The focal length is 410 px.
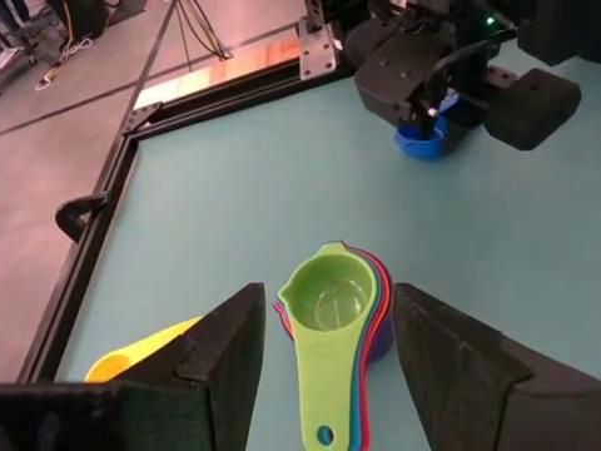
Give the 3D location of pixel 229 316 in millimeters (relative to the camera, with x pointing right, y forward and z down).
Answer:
(-15, 83, 19)

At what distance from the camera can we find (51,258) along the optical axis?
2076mm

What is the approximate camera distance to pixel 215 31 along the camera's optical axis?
3153 millimetres

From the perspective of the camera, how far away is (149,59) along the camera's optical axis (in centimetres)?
328.1

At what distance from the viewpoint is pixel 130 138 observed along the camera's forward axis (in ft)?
2.043

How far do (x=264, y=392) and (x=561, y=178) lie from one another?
1.018ft

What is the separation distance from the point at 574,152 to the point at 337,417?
313 mm

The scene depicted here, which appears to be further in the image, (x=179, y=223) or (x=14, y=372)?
(x=14, y=372)

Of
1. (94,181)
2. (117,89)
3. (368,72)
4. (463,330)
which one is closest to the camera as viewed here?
(463,330)

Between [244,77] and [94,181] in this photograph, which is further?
[94,181]

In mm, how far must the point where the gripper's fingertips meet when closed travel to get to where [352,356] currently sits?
156

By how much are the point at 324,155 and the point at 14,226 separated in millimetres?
2619

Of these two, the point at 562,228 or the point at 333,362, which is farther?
the point at 562,228

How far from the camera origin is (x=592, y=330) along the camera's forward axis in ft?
0.903

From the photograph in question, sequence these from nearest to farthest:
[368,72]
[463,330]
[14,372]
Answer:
1. [463,330]
2. [368,72]
3. [14,372]

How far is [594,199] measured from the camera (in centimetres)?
33.2

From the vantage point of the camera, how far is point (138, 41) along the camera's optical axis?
3606 millimetres

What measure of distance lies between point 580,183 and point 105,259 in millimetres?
498

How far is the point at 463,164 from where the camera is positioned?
1.302 feet

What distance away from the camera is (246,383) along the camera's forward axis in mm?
81

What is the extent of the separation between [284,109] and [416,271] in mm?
311

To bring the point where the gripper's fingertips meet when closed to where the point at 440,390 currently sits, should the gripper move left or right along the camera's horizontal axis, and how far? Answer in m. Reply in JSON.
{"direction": "right", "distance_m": 0.019}

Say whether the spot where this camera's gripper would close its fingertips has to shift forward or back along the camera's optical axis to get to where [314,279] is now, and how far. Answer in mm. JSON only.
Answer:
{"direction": "forward", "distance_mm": 201}

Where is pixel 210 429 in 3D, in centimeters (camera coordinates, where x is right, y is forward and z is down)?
(-1.3, 6.0, 3.0)

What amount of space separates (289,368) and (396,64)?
241 millimetres

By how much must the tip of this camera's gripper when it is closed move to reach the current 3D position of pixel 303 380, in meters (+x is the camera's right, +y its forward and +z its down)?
(-0.006, 0.143, 0.077)

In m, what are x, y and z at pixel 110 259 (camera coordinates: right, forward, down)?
(-0.229, 0.481, 0.041)
